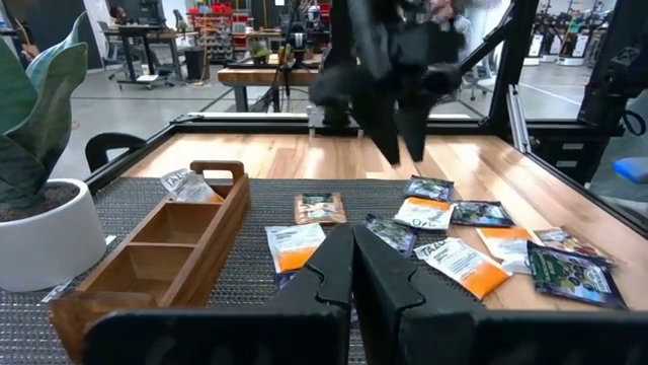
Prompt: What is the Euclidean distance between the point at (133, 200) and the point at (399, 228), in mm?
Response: About 377 mm apart.

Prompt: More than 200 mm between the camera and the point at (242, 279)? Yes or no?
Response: yes

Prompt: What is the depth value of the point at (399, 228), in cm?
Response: Maybe 40 cm.

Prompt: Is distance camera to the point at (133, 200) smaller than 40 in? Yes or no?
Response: yes

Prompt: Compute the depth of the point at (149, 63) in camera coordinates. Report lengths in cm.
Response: Estimated at 394 cm.

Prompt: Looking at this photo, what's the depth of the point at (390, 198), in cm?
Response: Looks like 48 cm.

